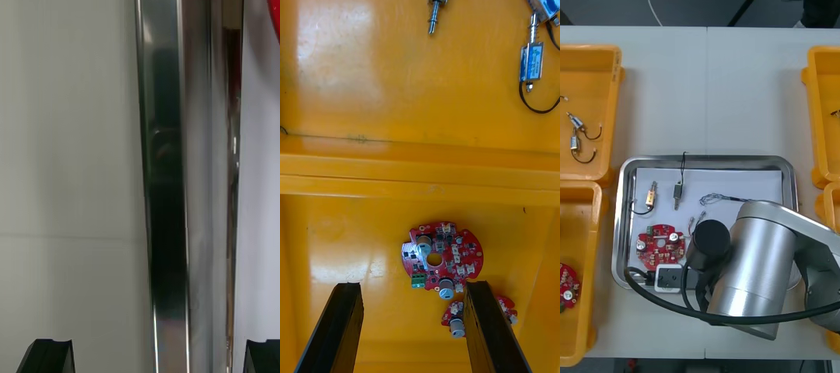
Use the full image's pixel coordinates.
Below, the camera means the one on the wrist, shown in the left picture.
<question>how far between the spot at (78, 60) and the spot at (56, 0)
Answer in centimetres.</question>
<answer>2.0</answer>
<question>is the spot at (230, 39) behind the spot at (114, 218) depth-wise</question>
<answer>No.</answer>
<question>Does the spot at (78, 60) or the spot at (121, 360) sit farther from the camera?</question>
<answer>spot at (121, 360)</answer>
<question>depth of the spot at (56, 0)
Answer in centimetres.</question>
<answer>12.2</answer>
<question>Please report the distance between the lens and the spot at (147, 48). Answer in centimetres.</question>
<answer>9.0</answer>
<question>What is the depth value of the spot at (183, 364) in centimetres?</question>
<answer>11.4</answer>
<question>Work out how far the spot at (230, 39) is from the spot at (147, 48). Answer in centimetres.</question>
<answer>3.2</answer>
